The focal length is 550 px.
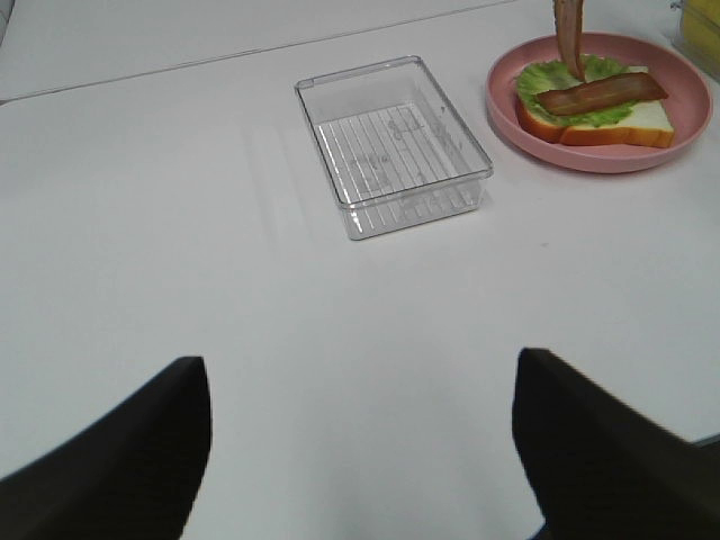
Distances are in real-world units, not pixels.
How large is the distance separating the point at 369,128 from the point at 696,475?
530mm

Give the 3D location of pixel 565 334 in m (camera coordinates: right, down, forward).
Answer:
(0.151, 0.065, 0.406)

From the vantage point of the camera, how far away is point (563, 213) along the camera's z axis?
1.589 feet

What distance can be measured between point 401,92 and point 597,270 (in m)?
0.28

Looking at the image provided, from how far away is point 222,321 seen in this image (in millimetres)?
432

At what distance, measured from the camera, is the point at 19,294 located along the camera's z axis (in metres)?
0.46

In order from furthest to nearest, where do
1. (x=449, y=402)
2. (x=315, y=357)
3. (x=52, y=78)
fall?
1. (x=52, y=78)
2. (x=315, y=357)
3. (x=449, y=402)

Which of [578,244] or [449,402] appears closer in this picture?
[449,402]

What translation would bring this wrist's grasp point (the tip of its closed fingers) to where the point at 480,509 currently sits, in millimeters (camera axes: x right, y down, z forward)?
(73, 125, 211)

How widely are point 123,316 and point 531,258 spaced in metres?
0.33

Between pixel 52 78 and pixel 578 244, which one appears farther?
pixel 52 78

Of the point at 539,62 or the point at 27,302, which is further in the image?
the point at 539,62

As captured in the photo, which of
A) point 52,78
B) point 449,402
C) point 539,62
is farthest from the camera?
point 52,78

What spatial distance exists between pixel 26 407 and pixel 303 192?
276 millimetres

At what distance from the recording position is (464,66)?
642 mm

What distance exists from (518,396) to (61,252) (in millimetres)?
474

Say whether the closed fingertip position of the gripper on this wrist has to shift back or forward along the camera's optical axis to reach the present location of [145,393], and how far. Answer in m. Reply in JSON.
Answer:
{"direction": "back", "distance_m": 0.022}

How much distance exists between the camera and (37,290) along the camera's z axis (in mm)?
462

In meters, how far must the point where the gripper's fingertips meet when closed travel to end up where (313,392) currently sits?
0.28

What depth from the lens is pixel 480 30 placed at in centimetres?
68.9

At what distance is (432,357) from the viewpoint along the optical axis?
400mm

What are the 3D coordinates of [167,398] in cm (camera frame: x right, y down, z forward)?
(-3.3, 2.6, 9.6)

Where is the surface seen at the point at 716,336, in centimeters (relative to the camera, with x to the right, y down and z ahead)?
(25.4, 6.5, 39.8)

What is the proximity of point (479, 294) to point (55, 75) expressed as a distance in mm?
579

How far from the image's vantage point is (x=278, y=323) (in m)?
0.43

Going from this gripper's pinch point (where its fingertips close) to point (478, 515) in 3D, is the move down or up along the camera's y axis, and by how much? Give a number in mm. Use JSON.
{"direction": "down", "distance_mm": 127}

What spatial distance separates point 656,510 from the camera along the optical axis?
6.9 cm
